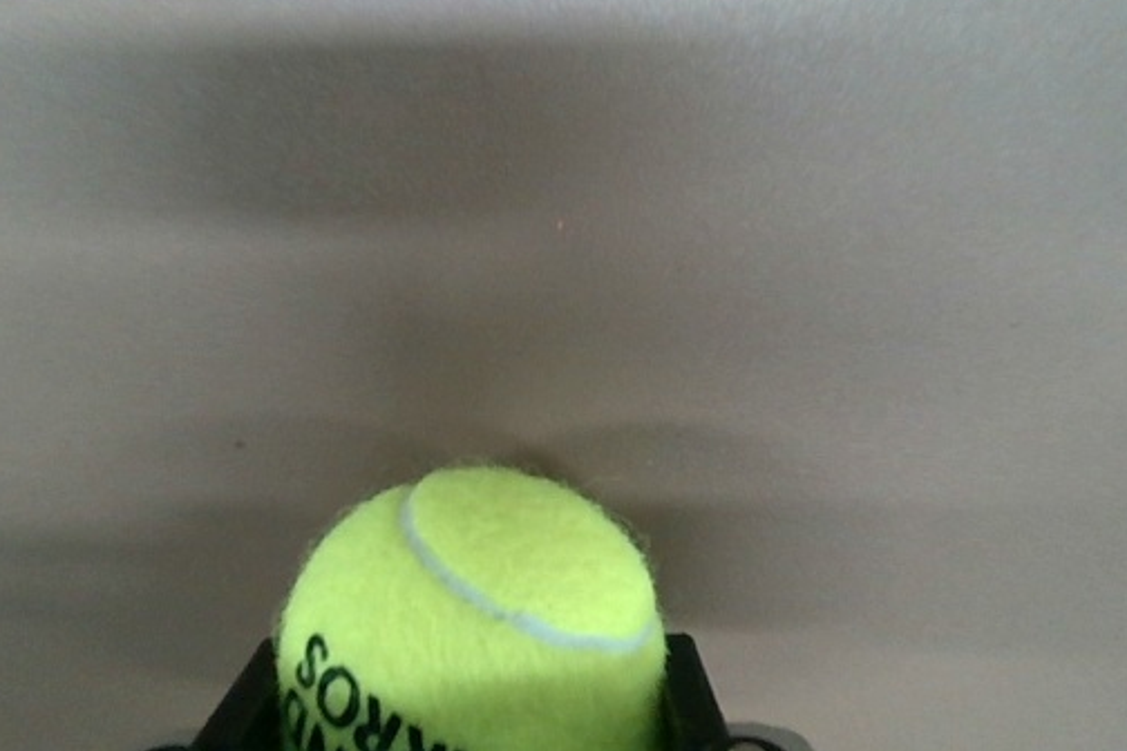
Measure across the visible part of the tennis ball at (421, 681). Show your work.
Actual size ≈ 5.7 cm
Edges: (280, 681), (660, 681)
Size in the image = 660 - 280 = 380 px
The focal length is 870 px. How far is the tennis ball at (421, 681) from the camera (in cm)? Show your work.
Distance from the camera = focal length · actual size / size in the image = 870 · 5.7 / 380 = 13.1 cm
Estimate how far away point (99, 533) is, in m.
0.181
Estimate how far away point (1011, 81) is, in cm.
14.1
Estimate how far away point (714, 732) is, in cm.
12.2
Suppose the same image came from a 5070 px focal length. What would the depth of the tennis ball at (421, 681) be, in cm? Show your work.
Distance from the camera = focal length · actual size / size in the image = 5070 · 5.7 / 380 = 76.0 cm
